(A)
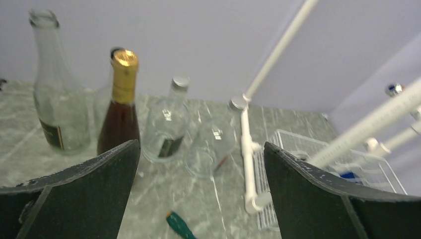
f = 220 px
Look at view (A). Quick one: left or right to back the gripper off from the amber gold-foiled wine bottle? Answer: right
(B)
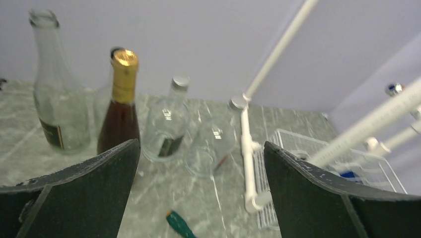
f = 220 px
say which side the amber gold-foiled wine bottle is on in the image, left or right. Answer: left
